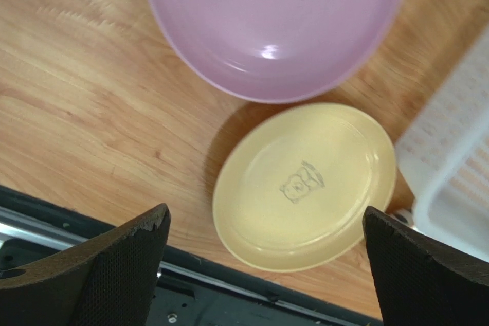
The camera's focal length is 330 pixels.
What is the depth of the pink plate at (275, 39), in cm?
26.7
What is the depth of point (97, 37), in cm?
24.7
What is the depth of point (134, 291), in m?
0.11
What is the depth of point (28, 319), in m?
0.06
